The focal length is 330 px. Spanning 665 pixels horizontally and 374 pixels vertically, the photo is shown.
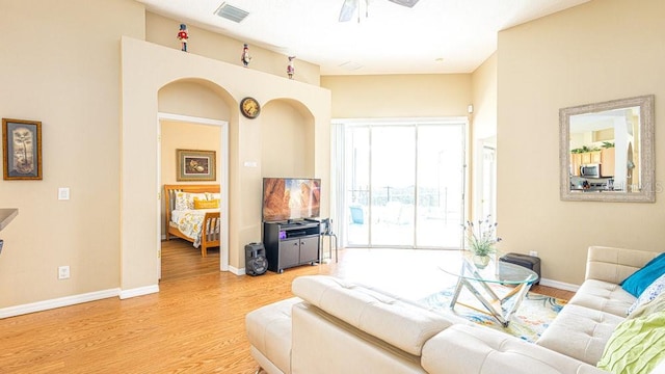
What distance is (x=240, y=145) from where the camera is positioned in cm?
463

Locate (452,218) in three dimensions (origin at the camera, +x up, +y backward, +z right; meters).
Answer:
(-0.61, -6.41, 2.31)

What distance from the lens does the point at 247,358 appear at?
7.96 ft

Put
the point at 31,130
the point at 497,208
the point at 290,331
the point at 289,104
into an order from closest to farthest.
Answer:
the point at 290,331
the point at 31,130
the point at 497,208
the point at 289,104

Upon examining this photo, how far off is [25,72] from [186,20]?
5.98 feet

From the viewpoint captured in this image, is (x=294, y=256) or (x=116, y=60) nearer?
(x=116, y=60)

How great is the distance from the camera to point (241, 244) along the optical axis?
468 centimetres

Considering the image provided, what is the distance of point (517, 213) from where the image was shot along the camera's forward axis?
4.38 meters

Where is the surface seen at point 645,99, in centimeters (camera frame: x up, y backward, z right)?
(88, -333, 313)

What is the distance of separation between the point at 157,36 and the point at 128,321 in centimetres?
330

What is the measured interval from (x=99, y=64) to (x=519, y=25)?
5.03 meters

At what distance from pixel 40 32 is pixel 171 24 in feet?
4.58

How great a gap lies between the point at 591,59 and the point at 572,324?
3126 millimetres

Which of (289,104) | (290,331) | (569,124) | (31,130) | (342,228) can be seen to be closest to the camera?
(290,331)

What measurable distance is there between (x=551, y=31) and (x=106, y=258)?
228 inches

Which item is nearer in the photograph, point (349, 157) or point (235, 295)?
point (235, 295)

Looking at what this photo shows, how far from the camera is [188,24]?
436 centimetres

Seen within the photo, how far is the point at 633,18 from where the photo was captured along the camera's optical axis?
3.43m

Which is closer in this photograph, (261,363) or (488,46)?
(261,363)

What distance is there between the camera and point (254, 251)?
179 inches

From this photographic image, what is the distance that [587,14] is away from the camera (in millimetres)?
3723

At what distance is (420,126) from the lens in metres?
6.45

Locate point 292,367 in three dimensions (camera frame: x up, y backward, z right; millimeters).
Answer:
(-972, -1797, -216)
